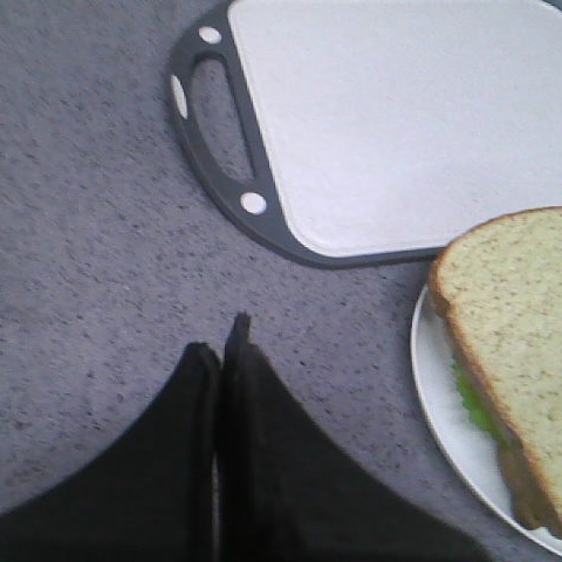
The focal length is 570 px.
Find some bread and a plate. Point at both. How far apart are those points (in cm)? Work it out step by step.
Bread: at (515, 287), depth ≈ 28.8 cm
Plate: at (466, 445), depth ≈ 29.3 cm
Gap across the image ≈ 8.3 cm
Depth gap = 29.3 − 28.8 = 0.5 cm
Total distance = √(gap across the image² + depth gap²) = √(8.3² + 0.5²) = 8.3 cm
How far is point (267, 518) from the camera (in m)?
0.07
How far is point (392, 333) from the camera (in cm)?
33.3
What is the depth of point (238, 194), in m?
0.36
